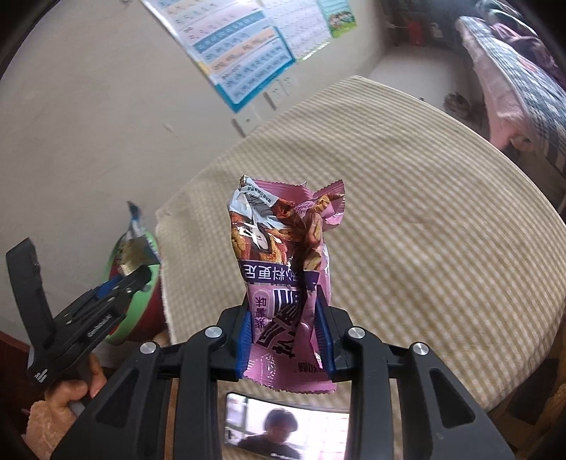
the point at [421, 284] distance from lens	17 centimeters
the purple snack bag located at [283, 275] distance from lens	10 centimeters
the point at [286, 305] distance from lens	10 centimeters
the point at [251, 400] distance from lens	17 centimeters
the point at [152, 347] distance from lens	6 centimeters
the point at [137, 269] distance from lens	18 centimeters
